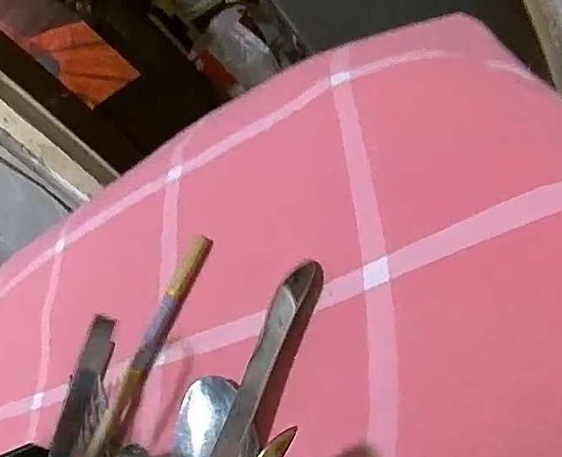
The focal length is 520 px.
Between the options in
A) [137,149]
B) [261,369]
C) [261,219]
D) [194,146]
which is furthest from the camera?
[137,149]

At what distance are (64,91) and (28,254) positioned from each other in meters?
0.513

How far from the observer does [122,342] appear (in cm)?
22.6

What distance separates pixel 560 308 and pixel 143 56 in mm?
1448

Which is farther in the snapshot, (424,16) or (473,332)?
(424,16)

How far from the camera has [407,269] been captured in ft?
0.502

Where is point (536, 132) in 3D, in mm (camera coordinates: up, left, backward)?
(35, -83, -155)

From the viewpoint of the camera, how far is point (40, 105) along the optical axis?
71.2 cm

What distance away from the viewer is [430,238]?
0.155m

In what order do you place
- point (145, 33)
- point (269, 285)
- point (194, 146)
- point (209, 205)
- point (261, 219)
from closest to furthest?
point (269, 285), point (261, 219), point (209, 205), point (194, 146), point (145, 33)

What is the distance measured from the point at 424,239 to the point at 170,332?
0.366 ft

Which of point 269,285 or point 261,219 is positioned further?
point 261,219

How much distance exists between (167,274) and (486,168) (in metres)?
0.145

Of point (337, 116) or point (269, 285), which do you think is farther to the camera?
point (337, 116)

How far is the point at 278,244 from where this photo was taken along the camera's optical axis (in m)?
0.197

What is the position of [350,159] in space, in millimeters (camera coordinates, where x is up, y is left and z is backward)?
(27, -26, -196)

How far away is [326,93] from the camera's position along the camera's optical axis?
227 millimetres

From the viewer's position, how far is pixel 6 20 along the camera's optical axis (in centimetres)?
127.7

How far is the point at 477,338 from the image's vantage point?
0.407ft

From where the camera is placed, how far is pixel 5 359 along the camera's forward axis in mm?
298

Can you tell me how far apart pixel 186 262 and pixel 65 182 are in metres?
0.600

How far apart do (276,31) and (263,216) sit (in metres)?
1.481

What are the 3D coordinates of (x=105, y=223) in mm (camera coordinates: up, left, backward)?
(5, 100, -292)
